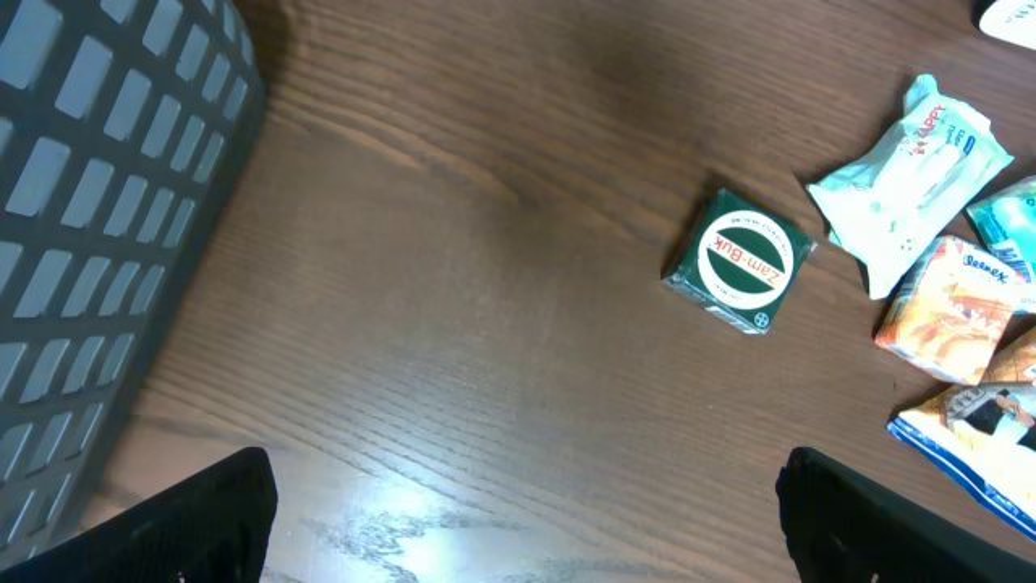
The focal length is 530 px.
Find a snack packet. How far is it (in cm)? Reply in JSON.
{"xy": [891, 200], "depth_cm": 29.5}
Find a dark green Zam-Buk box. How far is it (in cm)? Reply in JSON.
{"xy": [747, 251], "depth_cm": 29.8}
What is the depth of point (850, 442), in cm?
31.7
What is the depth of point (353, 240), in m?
0.316
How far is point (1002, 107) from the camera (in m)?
0.337
